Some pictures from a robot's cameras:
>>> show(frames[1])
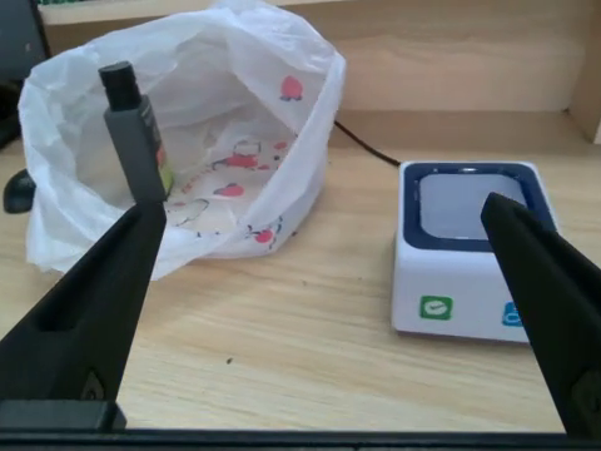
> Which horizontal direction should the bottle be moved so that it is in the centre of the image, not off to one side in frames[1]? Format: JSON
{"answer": "right"}
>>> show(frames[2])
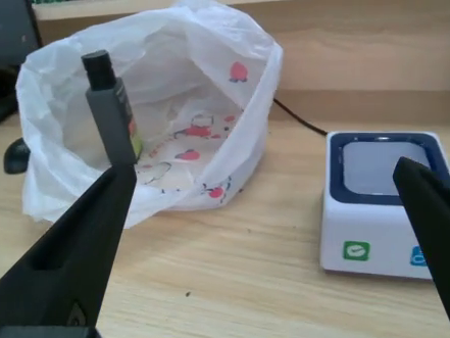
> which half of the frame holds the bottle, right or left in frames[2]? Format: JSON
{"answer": "left"}
